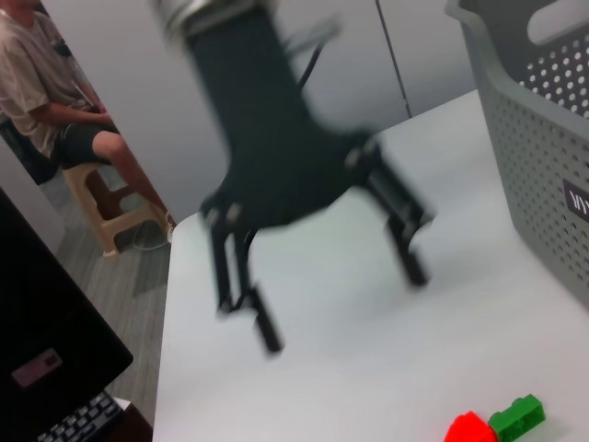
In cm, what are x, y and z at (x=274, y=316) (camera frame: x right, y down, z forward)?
(-2.3, 8.3, 50.1)

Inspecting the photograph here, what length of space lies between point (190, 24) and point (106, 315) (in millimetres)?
1862

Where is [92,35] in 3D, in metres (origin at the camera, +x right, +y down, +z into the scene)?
(-0.265, -0.241, 0.719)

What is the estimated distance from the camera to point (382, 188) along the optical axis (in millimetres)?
337

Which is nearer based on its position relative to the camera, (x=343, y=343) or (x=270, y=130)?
(x=270, y=130)

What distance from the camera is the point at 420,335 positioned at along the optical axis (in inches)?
16.41

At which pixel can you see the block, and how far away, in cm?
[494,424], 32.2 cm

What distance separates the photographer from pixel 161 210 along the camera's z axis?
2.31m

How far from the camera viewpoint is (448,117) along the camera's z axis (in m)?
0.68

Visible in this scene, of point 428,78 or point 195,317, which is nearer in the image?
point 195,317

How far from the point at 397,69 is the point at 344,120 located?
0.10 metres

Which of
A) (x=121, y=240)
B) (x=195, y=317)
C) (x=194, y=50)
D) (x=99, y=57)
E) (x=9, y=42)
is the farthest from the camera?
(x=121, y=240)

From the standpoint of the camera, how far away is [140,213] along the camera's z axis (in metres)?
2.30

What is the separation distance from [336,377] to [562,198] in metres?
0.20

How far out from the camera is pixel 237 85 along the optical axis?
0.31 m

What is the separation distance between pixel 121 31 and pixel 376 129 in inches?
14.10

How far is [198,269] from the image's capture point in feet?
2.02

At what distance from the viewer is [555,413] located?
0.33 metres
